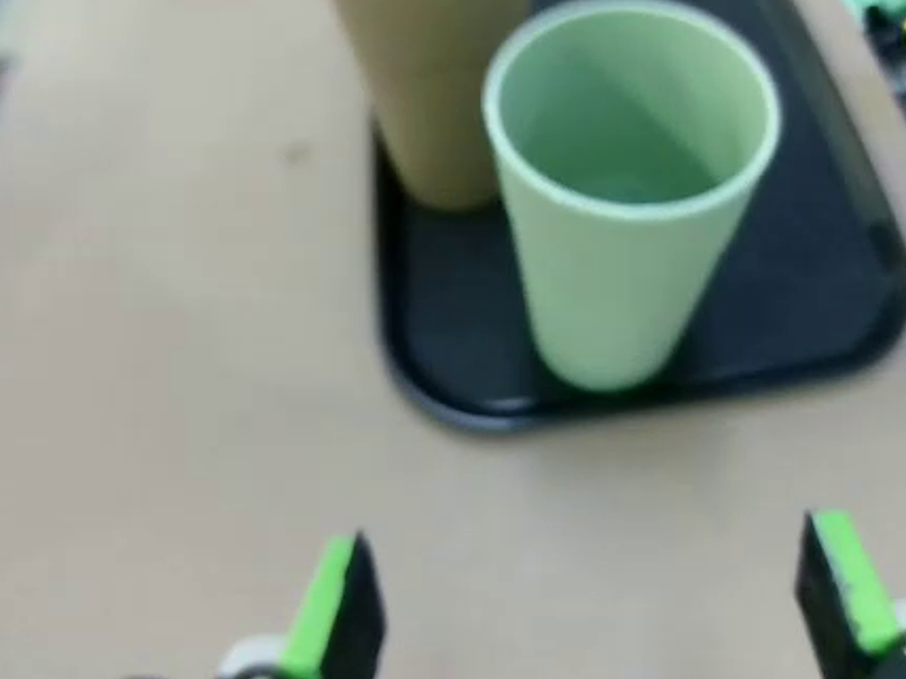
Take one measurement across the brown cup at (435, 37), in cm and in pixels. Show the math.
Physical size ≈ 7.0 cm
Endpoints: (358, 61), (528, 9)
Apparent size = √((528 - 358)² + (61 - 9)²) = 178 px
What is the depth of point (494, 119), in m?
0.216
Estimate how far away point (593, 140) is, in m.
0.289
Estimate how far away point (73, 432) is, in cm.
34.0
